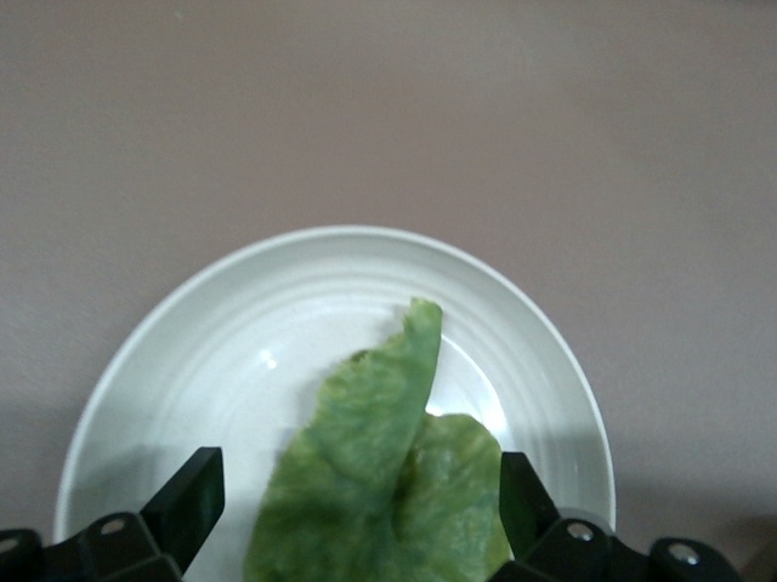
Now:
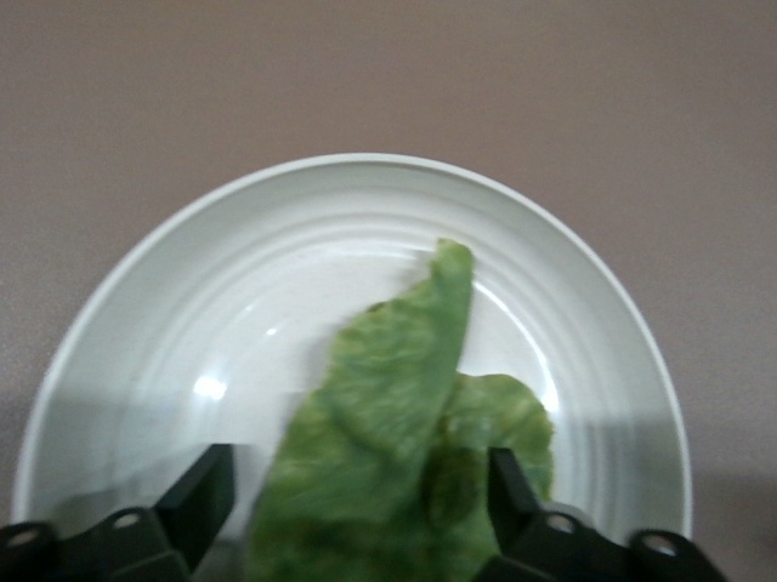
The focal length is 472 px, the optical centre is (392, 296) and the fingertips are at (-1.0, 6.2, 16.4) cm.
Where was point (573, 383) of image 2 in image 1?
[524, 419]
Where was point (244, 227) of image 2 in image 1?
[246, 287]
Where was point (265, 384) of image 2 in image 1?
[262, 420]
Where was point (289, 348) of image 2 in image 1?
[283, 390]
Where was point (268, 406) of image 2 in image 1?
[264, 439]
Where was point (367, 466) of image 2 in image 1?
[347, 491]
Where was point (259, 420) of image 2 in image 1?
[256, 450]
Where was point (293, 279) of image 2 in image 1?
[287, 330]
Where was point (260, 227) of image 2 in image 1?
[259, 287]
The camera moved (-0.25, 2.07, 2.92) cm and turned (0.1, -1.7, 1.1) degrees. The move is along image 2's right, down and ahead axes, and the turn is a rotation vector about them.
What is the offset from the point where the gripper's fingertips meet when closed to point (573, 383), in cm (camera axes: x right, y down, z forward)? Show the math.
Match in image 1: (524, 419)
Lens distortion: small
With the camera's turn undone = (524, 419) rotated by (-0.1, 1.7, -1.1) degrees = (542, 418)
Disparity in y = 418 − 383 = 35 px
Pixels from centre = 418 − 296 = 122 px
Depth = (focal length × move down − pixels from centre × move ahead) ÷ disparity = (472 × 2.07 − 122 × 2.92) ÷ 35 = (977.04 − 356.24) ÷ 35 = 620.8 ÷ 35 = 17.7 cm
Right of the camera = (x − centre x) × depth ÷ focal length = (573 − 392) × 17.7 ÷ 472 = 6.8 cm
Down from the camera = (y − centre y) × depth ÷ focal length = (383 − 296) × 17.7 ÷ 472 = 3.3 cm
From the fingertips = (right, down, depth) − fingertips = (6.8, 3.3, 17.7) − (-1.0, 6.2, 16.4) = (7.8, -2.9, 1.3) cm
Between the fingers? no
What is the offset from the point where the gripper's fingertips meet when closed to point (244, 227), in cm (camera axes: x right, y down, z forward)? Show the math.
Match in image 1: (246, 287)
Lens distortion: small
With the camera's turn undone = (246, 287) rotated by (-0.1, 1.7, -1.1) degrees = (261, 291)
Disparity in y = 291 − 227 = 64 px
Pixels from centre = 291 − 296 = -5 px
Depth = (focal length × move down − pixels from centre × move ahead) ÷ disparity = (472 × 2.07 − (-5) × 2.92) ÷ 64 = (977.04 − (-14.6)) ÷ 64 = 991.64 ÷ 64 = 15.5 cm
Right of the camera = (x − centre x) × depth ÷ focal length = (244 − 392) × 15.5 ÷ 472 = -4.9 cm
Down from the camera = (y − centre y) × depth ÷ focal length = (227 − 296) × 15.5 ÷ 472 = -2.3 cm
From the fingertips = (right, down, depth) − fingertips = (-4.9, -2.3, 15.5) − (-1.0, 6.2, 16.4) = (-3.9, -8.5, -0.9) cm
Between the fingers? no
